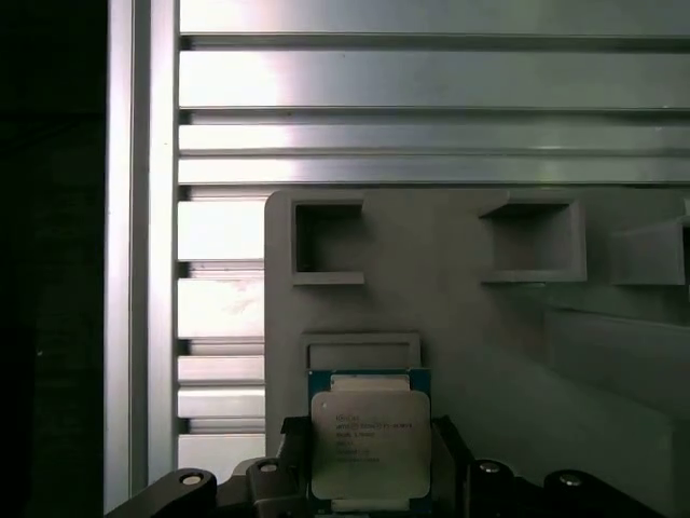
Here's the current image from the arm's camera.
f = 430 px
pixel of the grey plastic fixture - <485, 357>
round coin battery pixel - Not in frame.
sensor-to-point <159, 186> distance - 221 mm.
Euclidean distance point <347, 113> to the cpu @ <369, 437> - 159 mm.
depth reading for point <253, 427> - 218 mm.
